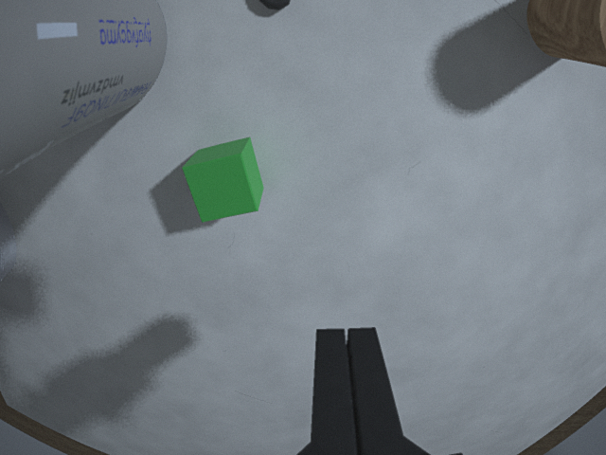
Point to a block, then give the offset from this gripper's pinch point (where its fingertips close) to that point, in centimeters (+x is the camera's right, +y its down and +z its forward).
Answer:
(224,180), offset (-4.6, -6.0, 2.9)

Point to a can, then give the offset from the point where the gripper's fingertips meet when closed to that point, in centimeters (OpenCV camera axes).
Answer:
(23, 83), offset (-7.4, -7.2, -5.6)

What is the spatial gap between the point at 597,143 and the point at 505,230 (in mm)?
85

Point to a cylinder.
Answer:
[594, 31]

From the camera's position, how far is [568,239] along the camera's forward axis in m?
0.186

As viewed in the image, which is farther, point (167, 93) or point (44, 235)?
point (44, 235)

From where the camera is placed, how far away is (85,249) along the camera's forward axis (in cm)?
18.6

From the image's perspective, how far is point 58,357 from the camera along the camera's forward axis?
0.245 metres

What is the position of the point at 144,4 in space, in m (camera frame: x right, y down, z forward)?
(-0.063, -0.087, 0.105)

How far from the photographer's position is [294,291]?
201mm

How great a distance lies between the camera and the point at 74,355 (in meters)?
0.241

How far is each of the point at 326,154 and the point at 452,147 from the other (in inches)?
2.50

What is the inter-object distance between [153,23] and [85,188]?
101mm

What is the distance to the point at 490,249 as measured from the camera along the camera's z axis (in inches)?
7.42

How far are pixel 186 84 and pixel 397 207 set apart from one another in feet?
0.396

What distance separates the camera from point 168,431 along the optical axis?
0.987ft

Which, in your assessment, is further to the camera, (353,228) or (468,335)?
(468,335)

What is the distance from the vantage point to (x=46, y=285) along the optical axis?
0.663 ft

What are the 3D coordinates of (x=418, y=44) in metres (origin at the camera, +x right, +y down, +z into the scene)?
(0.051, -0.082, 0.133)

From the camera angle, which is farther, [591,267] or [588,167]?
[591,267]
